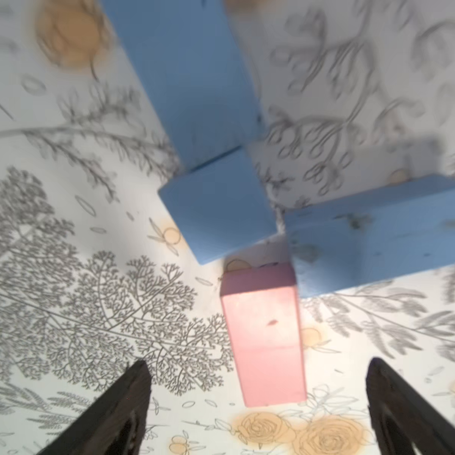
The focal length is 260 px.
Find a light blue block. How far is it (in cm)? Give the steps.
Location: (214, 200)
Endpoints: (179, 228), (263, 188)
Span in the image = √((263 - 179)² + (228 - 188)²) = 93 px
Real span ≈ 3.1 cm
Depth = focal length · real span / span in the image = 260 · 3.1 / 93 = 8.7 cm
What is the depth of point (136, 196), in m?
0.096
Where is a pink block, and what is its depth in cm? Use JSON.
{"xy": [257, 291], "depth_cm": 9.6}
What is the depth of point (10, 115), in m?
0.086
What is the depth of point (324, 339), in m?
0.123
